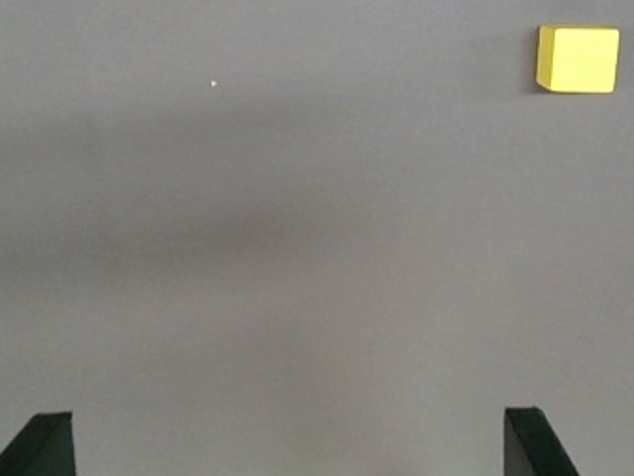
In this photo, of the yellow block @ (576, 59) and the surface at (283, 335), the one closer to the camera is the yellow block @ (576, 59).
From the viewpoint of this photo, the surface at (336, 169) is 630 millimetres away.
Ranking the surface at (266, 110) and the surface at (202, 393) by depth, the farther comes out as the surface at (202, 393).
Between the surface at (336, 169) and the yellow block @ (576, 59), the distance is 216 millimetres.
By my estimate, the surface at (406, 127) is 614 millimetres from the camera.
The surface at (287, 159) is at a depth of 629 millimetres.
